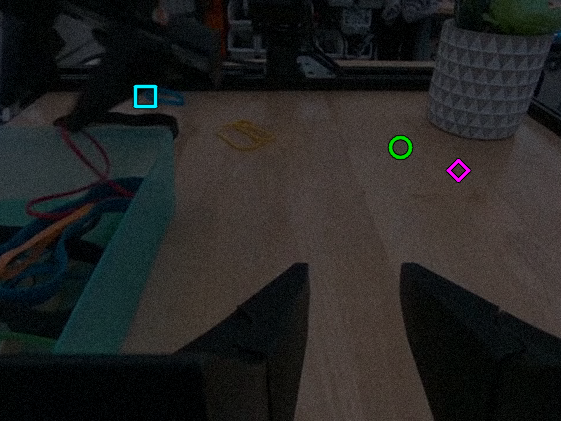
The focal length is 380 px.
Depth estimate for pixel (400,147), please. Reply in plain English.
Maybe 45.1 cm.
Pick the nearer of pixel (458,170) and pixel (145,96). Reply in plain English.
Pixel (458,170), it seems.
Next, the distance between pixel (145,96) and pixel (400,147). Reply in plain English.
Just about 38.3 cm.
